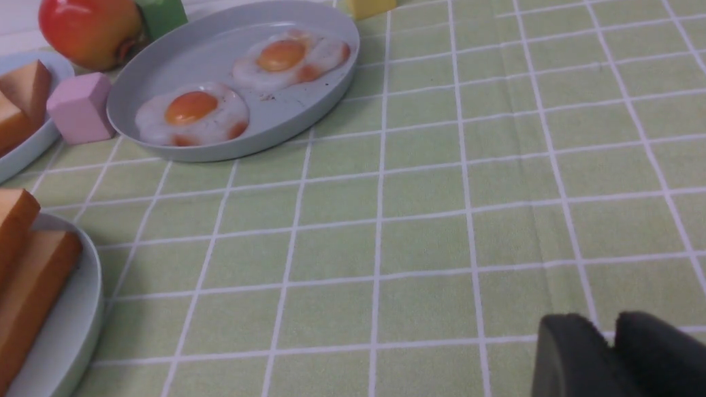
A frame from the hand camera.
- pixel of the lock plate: not in this picture
